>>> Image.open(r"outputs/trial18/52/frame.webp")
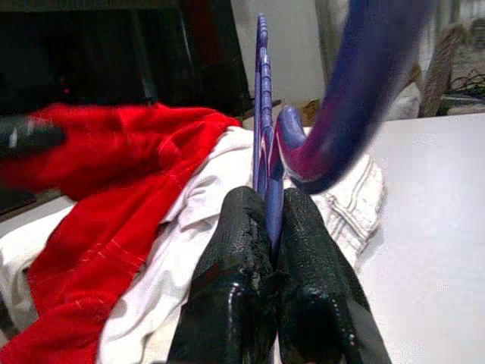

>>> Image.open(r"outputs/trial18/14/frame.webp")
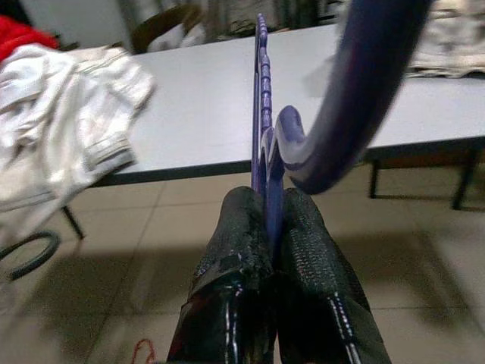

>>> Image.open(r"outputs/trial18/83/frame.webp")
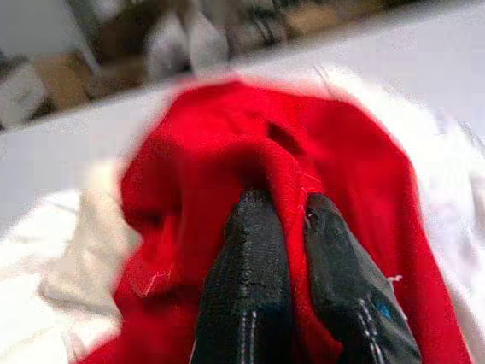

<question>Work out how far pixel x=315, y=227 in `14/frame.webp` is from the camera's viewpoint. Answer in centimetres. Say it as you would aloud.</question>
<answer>seven centimetres</answer>
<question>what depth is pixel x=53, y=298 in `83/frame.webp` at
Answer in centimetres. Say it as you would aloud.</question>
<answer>thirty-two centimetres</answer>
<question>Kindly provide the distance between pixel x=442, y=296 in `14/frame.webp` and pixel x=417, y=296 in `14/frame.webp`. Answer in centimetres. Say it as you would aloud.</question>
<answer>six centimetres</answer>
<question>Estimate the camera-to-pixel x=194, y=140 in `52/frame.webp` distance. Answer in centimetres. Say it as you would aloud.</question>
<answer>thirty-four centimetres</answer>
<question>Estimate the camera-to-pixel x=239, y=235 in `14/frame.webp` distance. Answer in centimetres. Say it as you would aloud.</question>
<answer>seven centimetres</answer>
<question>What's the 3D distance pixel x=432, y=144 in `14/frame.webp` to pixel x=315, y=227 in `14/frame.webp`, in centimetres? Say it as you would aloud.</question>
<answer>thirty-two centimetres</answer>
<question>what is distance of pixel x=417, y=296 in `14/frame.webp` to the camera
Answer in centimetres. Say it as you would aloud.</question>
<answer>eighty-eight centimetres</answer>
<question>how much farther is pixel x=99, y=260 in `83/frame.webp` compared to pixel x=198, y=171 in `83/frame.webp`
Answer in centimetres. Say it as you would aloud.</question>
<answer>twenty-two centimetres</answer>
